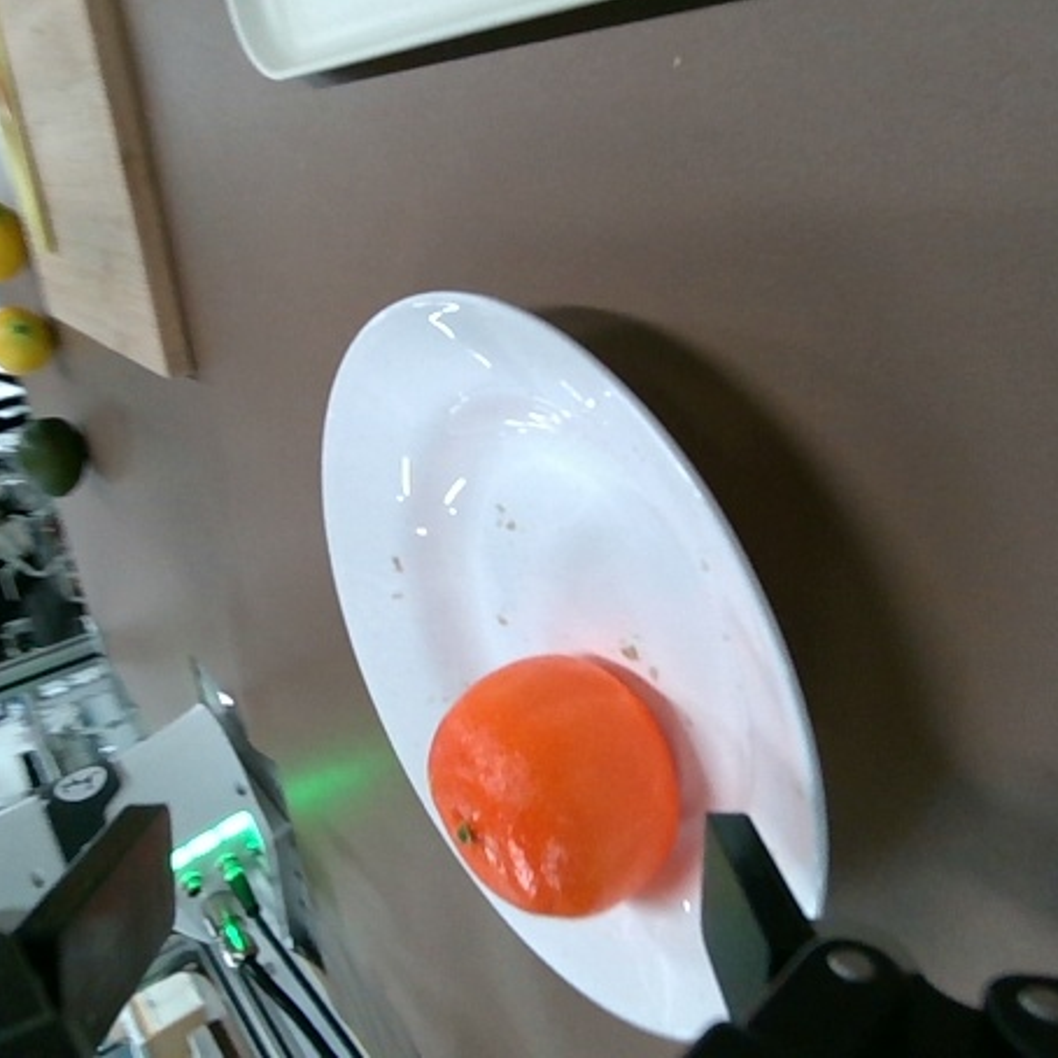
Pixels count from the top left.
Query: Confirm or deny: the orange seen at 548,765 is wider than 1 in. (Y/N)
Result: Y
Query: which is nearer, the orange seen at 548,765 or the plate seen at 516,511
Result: orange
